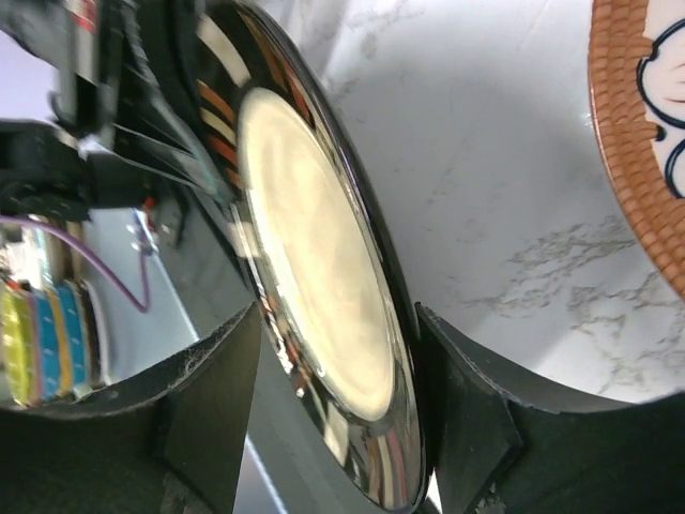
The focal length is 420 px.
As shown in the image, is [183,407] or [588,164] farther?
[588,164]

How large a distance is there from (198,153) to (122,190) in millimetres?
236

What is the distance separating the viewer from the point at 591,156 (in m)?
0.147

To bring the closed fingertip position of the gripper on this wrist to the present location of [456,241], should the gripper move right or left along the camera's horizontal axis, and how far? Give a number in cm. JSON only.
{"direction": "right", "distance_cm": 5.5}

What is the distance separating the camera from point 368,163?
0.228 m

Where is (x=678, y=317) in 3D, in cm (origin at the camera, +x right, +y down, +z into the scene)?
(10.9, 1.9, 13.4)

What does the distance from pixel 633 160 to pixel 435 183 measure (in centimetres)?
9.5

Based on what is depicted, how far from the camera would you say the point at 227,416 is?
0.340ft

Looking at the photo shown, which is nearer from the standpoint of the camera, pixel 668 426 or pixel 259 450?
pixel 668 426

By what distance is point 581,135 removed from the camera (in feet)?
0.486

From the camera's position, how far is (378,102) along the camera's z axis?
0.218 metres

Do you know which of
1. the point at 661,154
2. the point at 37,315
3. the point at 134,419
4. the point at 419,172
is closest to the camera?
the point at 134,419

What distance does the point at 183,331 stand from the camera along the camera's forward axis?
18.03 inches

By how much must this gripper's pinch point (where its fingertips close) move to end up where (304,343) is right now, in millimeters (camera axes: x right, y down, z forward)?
(-19, 29, 94)

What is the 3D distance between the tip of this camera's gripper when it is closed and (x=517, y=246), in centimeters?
8.2

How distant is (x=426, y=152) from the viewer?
0.653 feet

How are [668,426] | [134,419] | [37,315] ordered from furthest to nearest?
1. [37,315]
2. [134,419]
3. [668,426]

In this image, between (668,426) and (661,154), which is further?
(661,154)

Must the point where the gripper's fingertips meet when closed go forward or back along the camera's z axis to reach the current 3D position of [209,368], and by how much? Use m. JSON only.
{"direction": "back", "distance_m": 0.057}

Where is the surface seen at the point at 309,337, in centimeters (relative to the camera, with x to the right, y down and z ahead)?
(-1.7, 4.4, 23.3)

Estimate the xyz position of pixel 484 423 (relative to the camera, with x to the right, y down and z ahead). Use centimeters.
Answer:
(2.6, 2.9, 7.4)

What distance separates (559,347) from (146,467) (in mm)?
153

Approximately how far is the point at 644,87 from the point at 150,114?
23.8 centimetres

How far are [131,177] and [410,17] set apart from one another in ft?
1.169

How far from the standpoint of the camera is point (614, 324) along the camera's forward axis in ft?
0.484

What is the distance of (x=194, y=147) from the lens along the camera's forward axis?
0.250m

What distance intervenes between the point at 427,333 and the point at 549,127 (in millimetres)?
96
